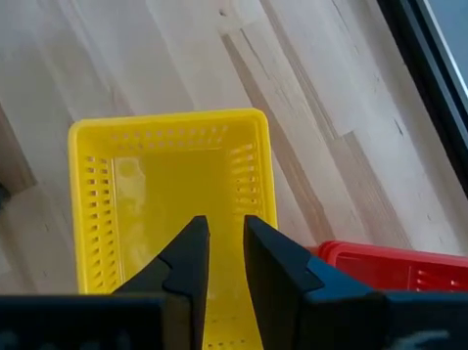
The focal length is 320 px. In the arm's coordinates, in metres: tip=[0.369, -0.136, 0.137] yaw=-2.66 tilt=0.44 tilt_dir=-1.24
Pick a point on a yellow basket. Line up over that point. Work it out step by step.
Yellow basket: pixel (172, 184)
Spot straight below the gripper: (198, 212)
Gap right in the picture ≈ -0.020 m
Gap up in the picture ≈ 0.022 m
Picture right, in the arm's axes = (cos(yaw), sin(yaw)) = (cos(-2.66), sin(-2.66)) = (-0.886, -0.463)
Picture up, in the arm's axes = (-sin(yaw), cos(yaw)) = (0.463, -0.886)
Move = gap right · picture right + gap up · picture up = -0.020 · (-0.886, -0.463) + 0.022 · (0.463, -0.886) = (0.028, -0.010) m
Target = tip + move = (0.369, -0.136) + (0.028, -0.010) = (0.397, -0.146) m
Length of the move = √(0.028² + (-0.010)²) = 0.030 m
Already lined up (within 0.02 m)? 0.030 ≥ 0.02, so no
